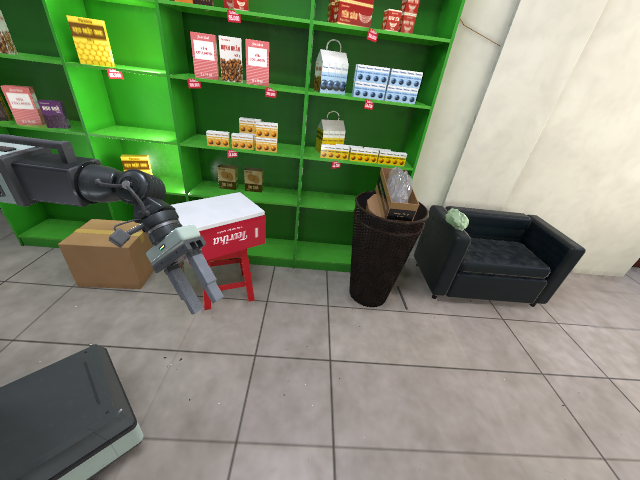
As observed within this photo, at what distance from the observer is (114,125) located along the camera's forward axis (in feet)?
6.648

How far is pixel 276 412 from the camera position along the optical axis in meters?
1.396

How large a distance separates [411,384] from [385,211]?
1011mm

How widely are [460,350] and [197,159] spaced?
2.325 metres

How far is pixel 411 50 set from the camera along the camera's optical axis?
180.4 centimetres

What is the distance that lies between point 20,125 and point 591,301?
4535mm

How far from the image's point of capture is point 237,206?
173.6 cm

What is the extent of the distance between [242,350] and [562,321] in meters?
2.429

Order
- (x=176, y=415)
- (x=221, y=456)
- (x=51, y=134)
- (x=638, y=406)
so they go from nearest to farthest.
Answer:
1. (x=221, y=456)
2. (x=176, y=415)
3. (x=638, y=406)
4. (x=51, y=134)

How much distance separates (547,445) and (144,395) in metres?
2.045

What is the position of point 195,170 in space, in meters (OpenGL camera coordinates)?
(-0.947, 0.528, -2.115)

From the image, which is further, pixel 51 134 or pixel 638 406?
pixel 51 134

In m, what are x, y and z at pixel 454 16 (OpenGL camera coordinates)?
(0.733, 1.218, -1.516)

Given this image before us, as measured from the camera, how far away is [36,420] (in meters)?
1.029

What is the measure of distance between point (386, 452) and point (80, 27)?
271.3 centimetres

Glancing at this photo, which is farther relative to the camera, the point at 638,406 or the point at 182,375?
the point at 638,406

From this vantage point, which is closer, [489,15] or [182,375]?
[182,375]

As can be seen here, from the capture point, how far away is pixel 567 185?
2.313m

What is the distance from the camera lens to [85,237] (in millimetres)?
1847

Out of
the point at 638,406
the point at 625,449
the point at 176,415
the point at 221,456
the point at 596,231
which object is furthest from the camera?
the point at 596,231

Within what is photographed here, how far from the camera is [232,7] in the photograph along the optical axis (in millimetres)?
1523

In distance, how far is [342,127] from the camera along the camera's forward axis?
1952mm

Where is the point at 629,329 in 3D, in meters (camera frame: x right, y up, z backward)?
(2.441, -0.706, -2.194)
